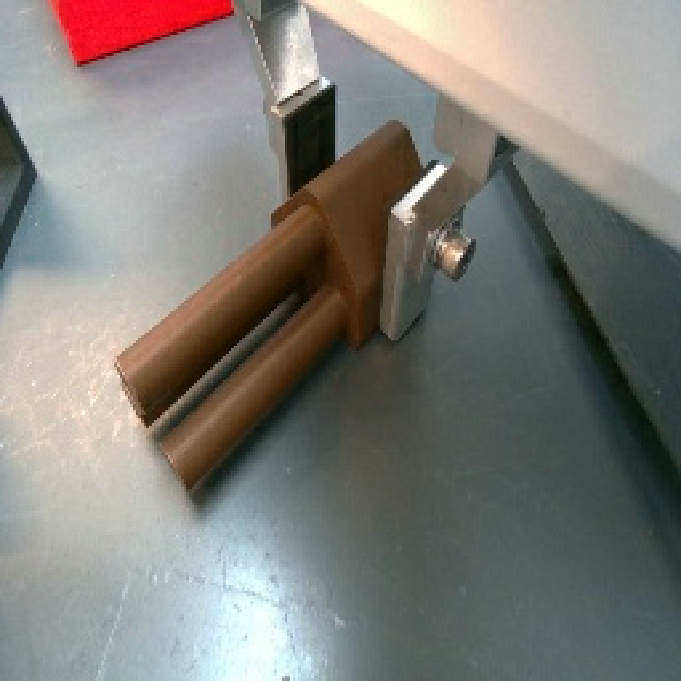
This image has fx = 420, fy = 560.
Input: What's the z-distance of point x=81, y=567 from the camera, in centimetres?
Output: 10.4 centimetres
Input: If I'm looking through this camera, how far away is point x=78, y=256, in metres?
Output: 0.158 metres
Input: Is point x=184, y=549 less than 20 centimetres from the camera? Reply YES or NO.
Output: YES
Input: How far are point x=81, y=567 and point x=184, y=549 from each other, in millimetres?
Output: 26 millimetres
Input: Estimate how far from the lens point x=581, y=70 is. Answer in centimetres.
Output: 6.0 centimetres
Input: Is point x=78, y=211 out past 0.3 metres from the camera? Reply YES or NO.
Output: NO
